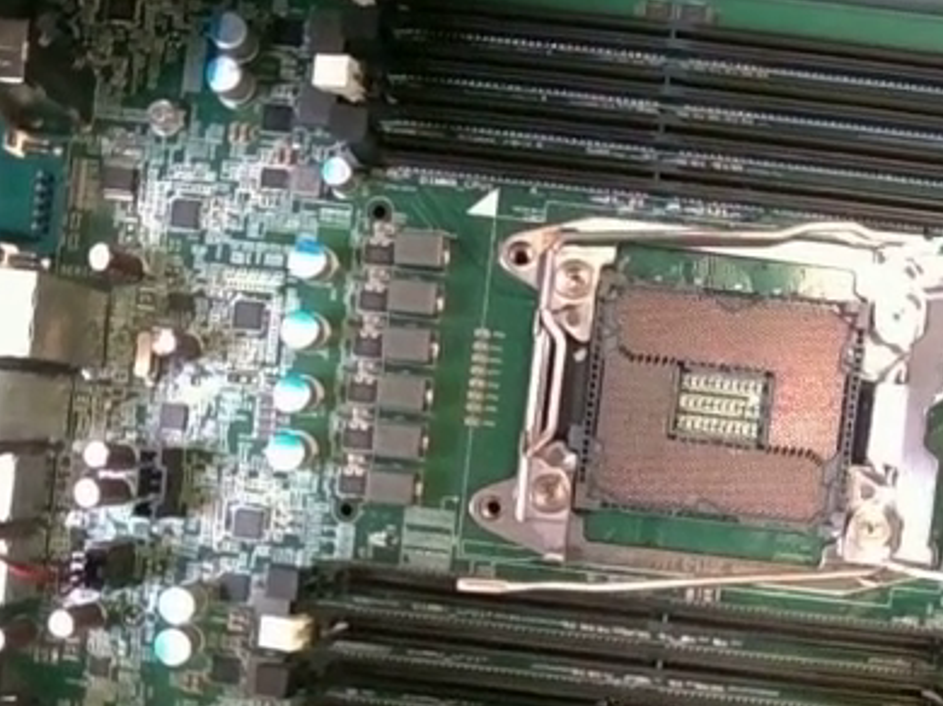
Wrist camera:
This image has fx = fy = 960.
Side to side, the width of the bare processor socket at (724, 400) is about 0.056 m.
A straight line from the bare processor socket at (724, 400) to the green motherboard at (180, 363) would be 0.121 m long.
